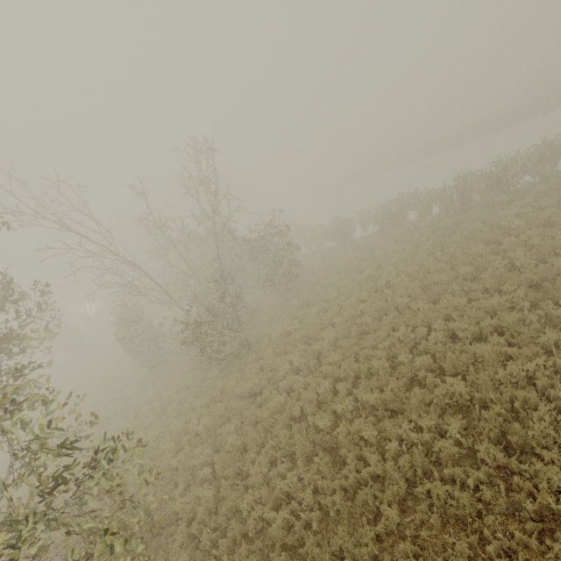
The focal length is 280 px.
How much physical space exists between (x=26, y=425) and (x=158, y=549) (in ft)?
18.4

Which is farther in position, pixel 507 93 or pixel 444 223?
pixel 507 93

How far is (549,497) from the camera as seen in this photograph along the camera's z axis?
171 inches

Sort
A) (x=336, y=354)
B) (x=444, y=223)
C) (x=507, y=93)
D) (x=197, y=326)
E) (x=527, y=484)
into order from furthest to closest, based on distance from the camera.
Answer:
(x=507, y=93)
(x=444, y=223)
(x=197, y=326)
(x=336, y=354)
(x=527, y=484)

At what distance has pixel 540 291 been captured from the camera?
347 inches

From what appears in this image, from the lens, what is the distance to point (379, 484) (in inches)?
244

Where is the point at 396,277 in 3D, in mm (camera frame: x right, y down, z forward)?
(5538, -146, 13375)

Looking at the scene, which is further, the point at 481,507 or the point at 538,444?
the point at 538,444

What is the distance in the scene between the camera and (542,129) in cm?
2630

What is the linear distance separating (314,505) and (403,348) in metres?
4.92

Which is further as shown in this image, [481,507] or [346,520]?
[346,520]

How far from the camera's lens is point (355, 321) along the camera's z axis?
11781mm

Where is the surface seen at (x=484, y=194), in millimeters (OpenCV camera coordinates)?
(12102, -5127, 16656)

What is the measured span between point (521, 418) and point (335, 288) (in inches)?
405

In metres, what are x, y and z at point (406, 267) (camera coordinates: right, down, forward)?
(6.24, -0.63, 13.92)

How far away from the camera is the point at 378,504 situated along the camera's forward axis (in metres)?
5.41

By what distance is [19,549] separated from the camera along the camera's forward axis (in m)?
3.12

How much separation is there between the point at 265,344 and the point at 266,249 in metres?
5.83

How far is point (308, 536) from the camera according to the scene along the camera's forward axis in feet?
19.0

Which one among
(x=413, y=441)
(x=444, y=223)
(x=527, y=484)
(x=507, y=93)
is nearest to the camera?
(x=527, y=484)

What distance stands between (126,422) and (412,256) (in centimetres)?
1597
